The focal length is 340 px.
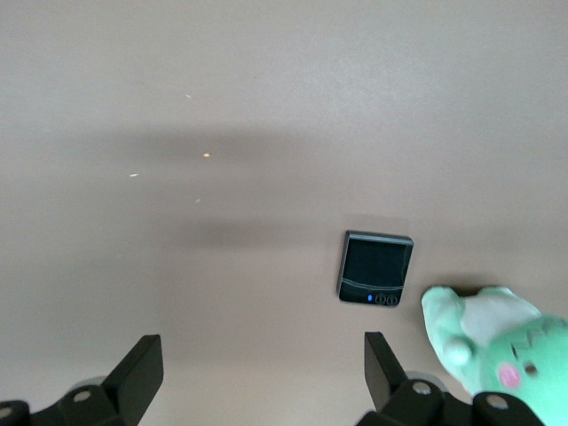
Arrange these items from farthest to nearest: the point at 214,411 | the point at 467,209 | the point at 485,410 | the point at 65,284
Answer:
the point at 214,411, the point at 65,284, the point at 467,209, the point at 485,410

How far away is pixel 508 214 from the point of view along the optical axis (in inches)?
14.51

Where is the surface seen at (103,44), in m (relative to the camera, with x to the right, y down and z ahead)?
(-0.177, -0.164, 0.330)

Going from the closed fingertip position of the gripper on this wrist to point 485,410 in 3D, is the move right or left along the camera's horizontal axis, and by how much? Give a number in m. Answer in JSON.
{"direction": "right", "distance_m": 0.065}

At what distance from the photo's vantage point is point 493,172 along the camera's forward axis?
0.356 meters

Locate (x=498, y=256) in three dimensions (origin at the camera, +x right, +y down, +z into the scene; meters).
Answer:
(0.238, 0.047, 0.383)

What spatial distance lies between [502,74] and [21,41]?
467 mm

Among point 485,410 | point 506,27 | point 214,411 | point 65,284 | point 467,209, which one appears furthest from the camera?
point 214,411

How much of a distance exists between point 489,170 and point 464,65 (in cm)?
11.0

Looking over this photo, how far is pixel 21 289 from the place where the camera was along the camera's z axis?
0.409 meters

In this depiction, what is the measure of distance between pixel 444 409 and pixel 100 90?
0.382 m

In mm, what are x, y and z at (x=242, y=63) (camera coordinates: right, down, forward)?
(-42, -146, 332)

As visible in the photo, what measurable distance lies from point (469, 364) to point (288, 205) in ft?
0.748

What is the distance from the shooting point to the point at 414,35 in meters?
0.321

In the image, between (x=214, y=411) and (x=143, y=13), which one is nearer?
(x=143, y=13)

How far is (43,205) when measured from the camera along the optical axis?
378 mm

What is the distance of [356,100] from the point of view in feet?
1.113

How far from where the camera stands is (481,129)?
344mm

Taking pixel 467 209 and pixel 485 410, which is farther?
pixel 467 209

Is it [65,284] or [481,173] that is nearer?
[481,173]

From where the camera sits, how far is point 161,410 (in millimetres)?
457

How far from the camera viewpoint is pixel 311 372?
17.05 inches

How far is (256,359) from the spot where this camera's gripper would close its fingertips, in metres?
0.294

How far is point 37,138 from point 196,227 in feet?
0.618

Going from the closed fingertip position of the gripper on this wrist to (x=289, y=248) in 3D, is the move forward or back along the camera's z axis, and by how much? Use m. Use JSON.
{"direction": "forward", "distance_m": 0.223}

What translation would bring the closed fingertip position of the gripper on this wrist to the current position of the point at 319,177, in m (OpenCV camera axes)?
(0.045, -0.099, 0.198)

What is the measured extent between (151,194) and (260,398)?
0.295 meters
